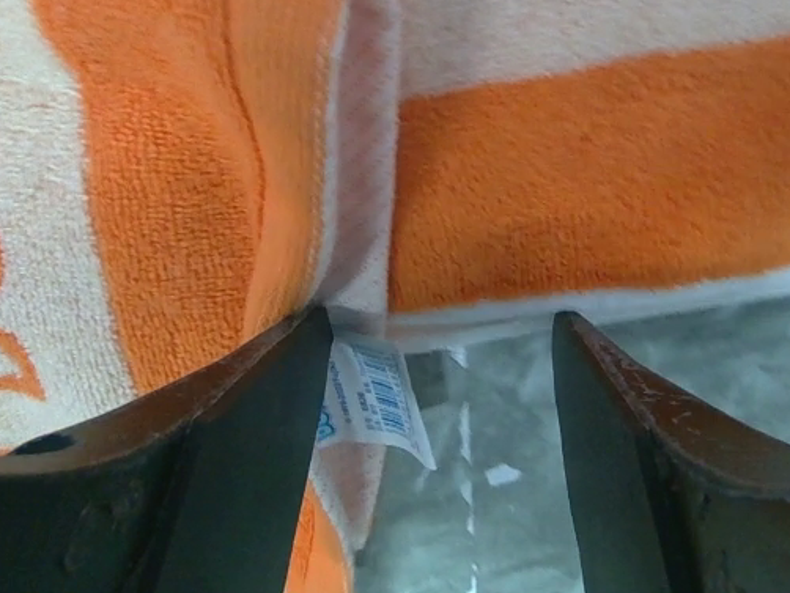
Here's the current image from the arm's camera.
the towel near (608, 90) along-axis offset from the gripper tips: 2.1 cm
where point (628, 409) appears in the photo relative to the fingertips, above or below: below
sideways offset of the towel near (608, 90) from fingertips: right: 3.2 cm
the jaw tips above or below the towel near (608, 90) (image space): below
